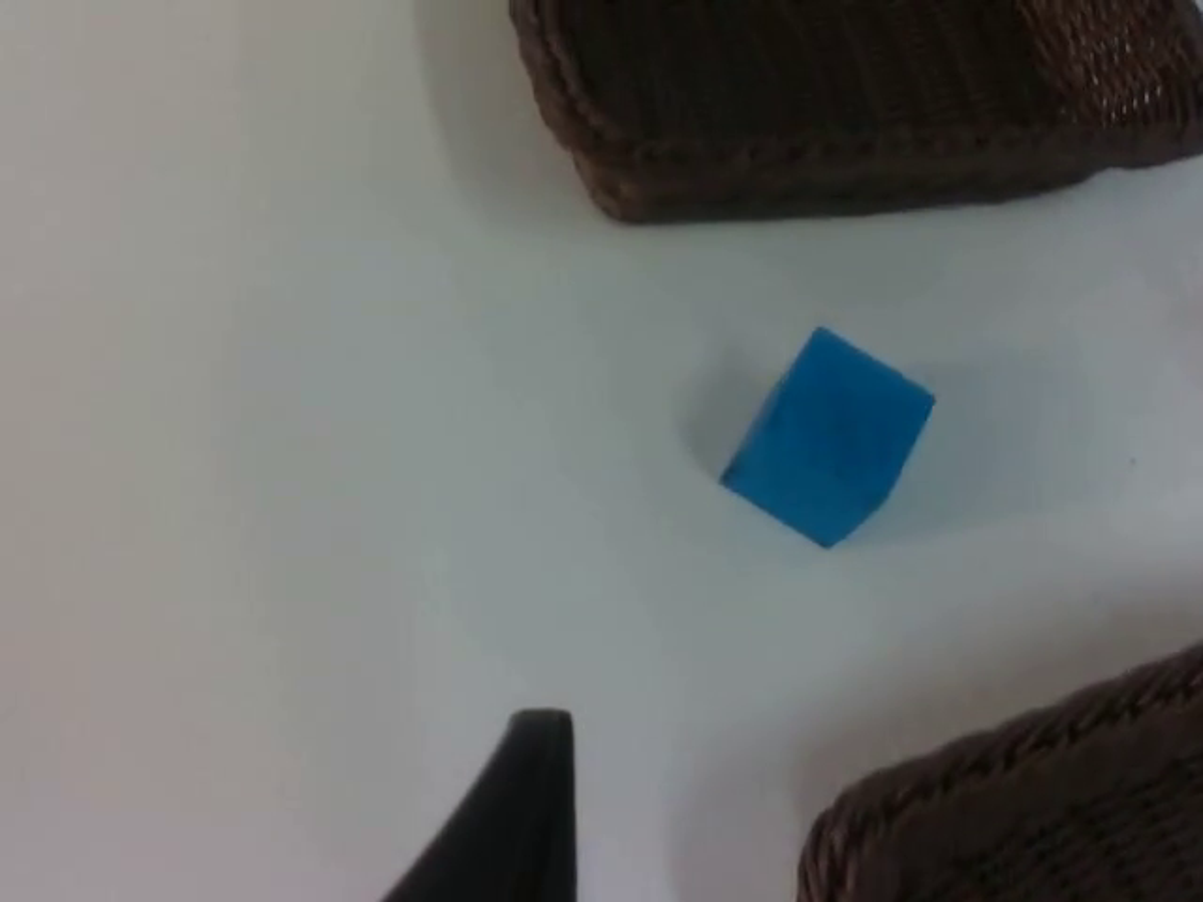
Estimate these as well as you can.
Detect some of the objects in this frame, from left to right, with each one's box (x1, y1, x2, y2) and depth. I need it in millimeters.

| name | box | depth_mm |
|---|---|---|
| brown wicker basket | [511, 0, 1203, 220] | 486 |
| blue cube | [722, 329, 934, 547] | 399 |
| brown wicker basket | [799, 646, 1203, 902] | 403 |

